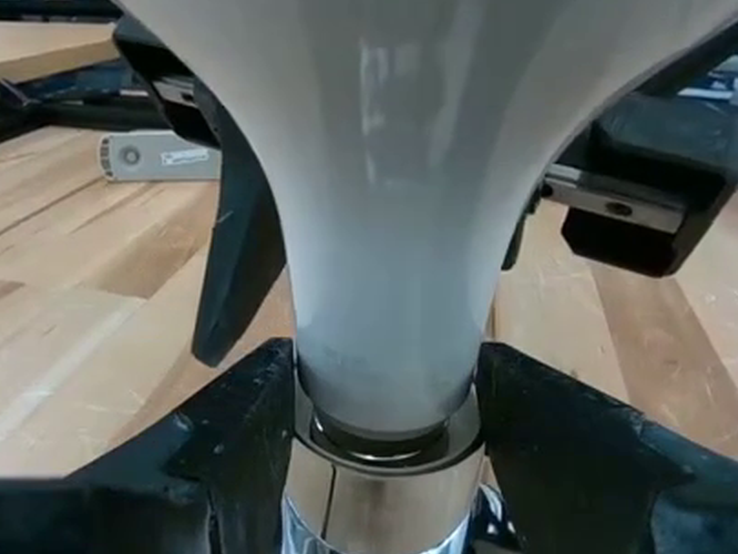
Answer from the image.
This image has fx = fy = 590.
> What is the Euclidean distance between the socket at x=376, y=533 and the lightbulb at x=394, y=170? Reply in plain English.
Looks like 63 millimeters.
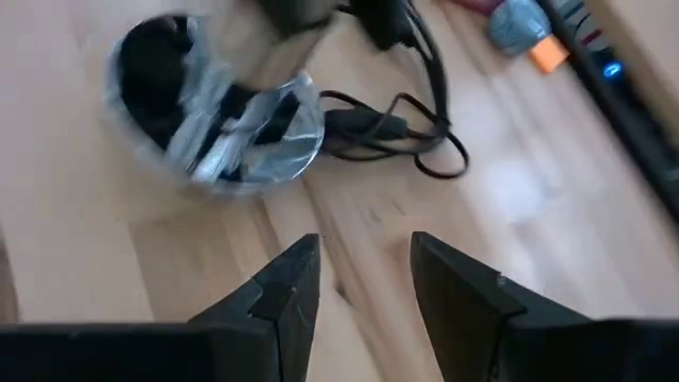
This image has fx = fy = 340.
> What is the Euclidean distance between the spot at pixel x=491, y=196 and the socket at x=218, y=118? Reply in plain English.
Looks like 244 millimeters.
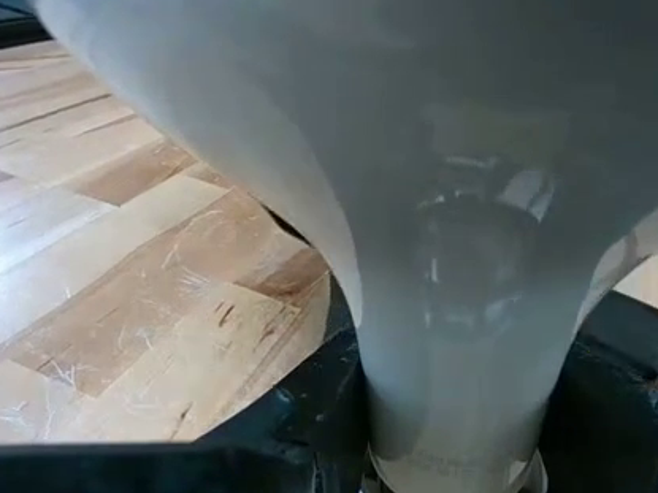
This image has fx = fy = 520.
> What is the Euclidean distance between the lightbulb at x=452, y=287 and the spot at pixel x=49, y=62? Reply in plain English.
Looks like 569 millimeters.
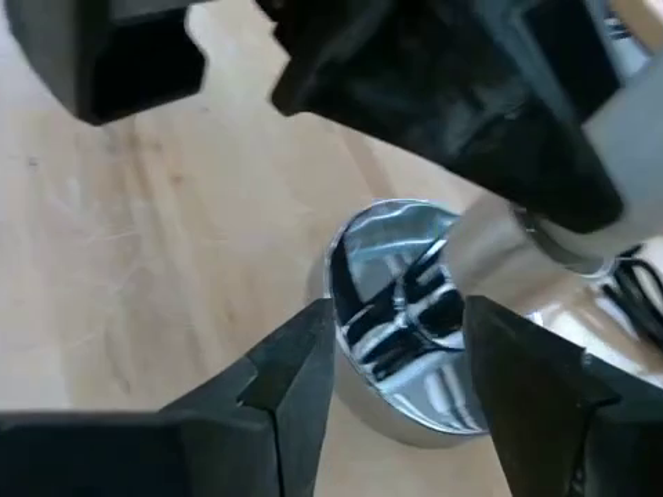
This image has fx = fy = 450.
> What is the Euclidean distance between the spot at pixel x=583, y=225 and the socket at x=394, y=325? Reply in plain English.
Looks like 80 millimeters.
